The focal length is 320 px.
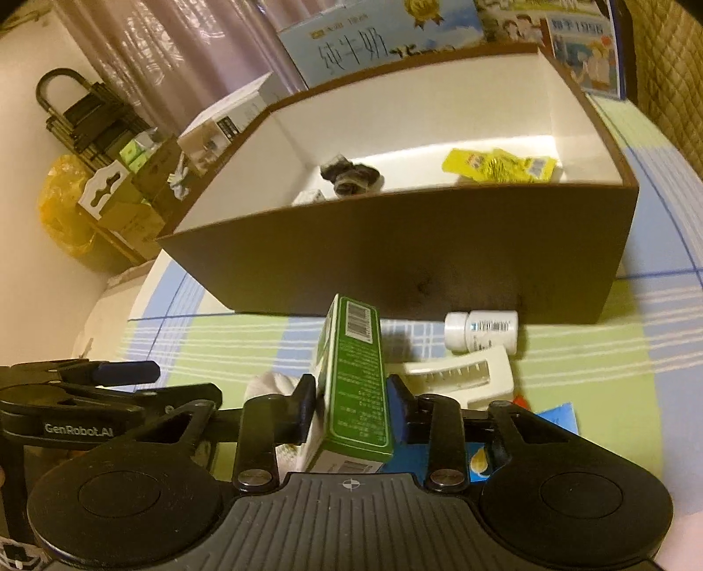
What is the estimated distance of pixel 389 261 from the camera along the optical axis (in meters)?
0.19

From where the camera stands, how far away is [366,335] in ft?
0.49

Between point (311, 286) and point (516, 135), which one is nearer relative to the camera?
point (311, 286)

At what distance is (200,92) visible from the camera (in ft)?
4.05

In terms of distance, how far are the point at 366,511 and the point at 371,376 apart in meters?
0.08

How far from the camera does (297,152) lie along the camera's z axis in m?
0.42

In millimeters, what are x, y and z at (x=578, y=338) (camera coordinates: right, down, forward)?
(151, 23, 180)

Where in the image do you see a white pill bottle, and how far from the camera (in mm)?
(481, 335), 190 mm

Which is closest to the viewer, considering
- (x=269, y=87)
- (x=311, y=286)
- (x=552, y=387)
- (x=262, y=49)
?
(x=552, y=387)

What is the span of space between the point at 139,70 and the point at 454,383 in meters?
1.95

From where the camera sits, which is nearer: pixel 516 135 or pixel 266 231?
pixel 266 231

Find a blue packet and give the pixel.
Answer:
(557, 417)

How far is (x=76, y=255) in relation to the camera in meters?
1.17

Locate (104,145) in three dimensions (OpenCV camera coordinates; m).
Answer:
(-1.307, -0.844, 1.212)

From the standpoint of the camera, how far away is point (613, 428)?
13.9 cm

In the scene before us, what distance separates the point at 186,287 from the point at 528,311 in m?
0.41

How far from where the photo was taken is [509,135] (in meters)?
0.31

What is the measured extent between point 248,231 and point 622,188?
20.9 cm

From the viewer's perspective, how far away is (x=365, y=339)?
147 mm
